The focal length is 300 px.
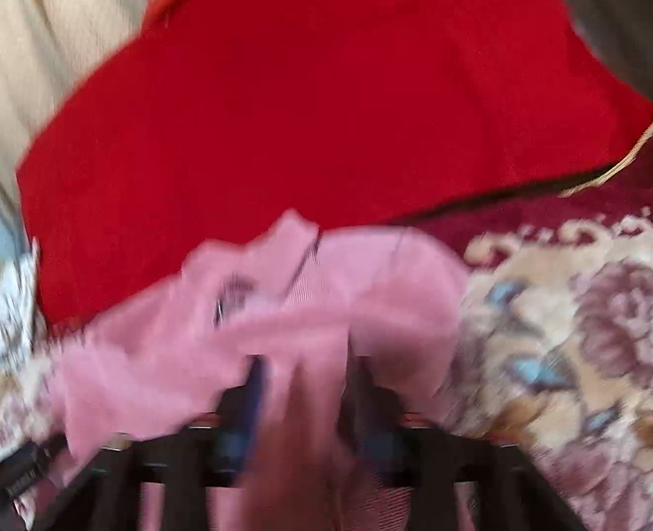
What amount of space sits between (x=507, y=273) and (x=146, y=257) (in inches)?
18.23

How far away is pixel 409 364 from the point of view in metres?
0.142

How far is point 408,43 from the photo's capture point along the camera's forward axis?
271 millimetres

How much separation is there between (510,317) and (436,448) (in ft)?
0.452

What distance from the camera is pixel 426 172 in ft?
0.971

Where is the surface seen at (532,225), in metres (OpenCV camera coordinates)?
(0.181, -0.037, 0.219)

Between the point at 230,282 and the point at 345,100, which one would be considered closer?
the point at 230,282

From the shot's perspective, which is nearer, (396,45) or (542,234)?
(542,234)

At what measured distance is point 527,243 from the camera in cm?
20.7

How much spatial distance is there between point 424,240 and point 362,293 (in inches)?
2.54

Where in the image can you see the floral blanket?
[596,330]

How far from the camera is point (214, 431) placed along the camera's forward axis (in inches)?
2.73

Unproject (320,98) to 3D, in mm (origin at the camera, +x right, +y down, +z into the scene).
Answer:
(-4, -193, 314)

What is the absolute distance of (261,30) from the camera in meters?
0.312

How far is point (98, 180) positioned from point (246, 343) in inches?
18.74

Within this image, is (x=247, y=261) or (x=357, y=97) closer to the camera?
(x=247, y=261)

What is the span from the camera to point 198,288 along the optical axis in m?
0.287

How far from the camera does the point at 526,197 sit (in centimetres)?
25.1
